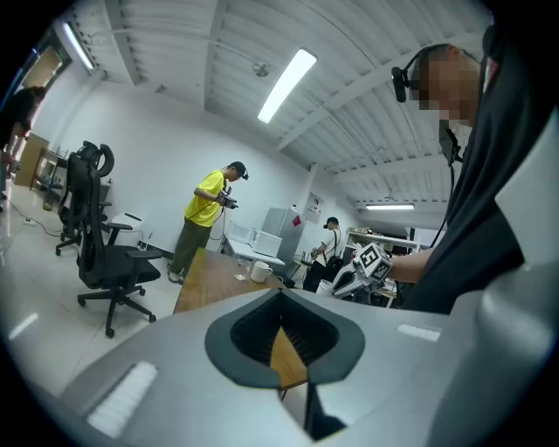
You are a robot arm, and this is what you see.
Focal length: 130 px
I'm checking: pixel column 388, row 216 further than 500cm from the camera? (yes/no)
No
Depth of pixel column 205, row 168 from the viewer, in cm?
About 195cm.
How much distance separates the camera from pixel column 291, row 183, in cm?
Depth: 270cm.
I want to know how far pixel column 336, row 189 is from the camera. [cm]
Roughly 309cm from the viewpoint.
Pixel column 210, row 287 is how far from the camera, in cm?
About 50cm.
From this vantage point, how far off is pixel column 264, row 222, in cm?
The depth is 246cm.
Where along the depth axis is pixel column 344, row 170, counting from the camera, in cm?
The camera is 265cm from pixel column 344, row 170.
